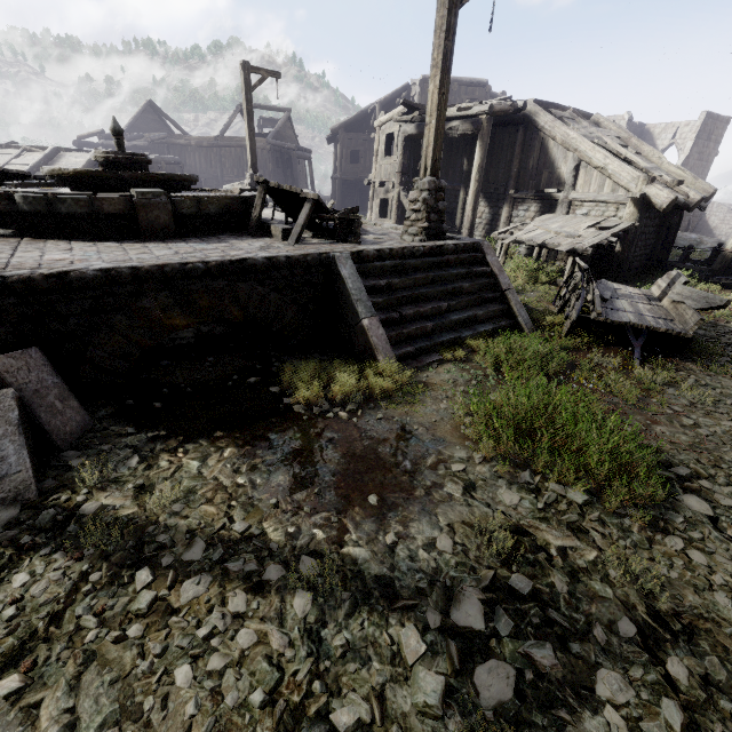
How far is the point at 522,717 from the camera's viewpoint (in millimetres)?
2057

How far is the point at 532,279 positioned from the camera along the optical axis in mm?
11539

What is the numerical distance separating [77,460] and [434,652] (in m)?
3.69

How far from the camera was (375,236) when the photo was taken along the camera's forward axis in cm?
826

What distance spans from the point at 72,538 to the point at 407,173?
1839cm

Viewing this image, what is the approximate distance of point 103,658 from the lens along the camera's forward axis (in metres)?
2.22

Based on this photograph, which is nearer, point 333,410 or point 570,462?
point 570,462

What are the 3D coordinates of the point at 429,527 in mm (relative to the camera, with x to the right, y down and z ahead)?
(550, 1402, 3170)

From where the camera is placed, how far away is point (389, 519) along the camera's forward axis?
3.23 meters

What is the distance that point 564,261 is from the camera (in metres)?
13.4

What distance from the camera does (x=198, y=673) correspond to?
217 centimetres

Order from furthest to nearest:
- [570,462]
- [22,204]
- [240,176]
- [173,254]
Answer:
1. [240,176]
2. [22,204]
3. [173,254]
4. [570,462]

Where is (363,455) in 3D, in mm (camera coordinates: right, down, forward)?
(-31, 973, 3965)

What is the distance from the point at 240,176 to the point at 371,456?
3500cm

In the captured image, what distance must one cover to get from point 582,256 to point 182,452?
11819 millimetres

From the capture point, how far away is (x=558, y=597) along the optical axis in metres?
2.68

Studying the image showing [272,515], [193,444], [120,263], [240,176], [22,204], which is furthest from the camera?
[240,176]

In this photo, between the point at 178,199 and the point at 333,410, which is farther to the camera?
the point at 178,199

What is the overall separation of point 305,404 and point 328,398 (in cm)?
31

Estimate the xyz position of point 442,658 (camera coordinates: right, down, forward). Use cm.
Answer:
(48, 184, 230)

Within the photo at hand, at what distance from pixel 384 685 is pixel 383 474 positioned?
5.81 ft

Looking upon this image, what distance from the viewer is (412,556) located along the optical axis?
292cm

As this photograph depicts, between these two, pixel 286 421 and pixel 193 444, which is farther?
pixel 286 421
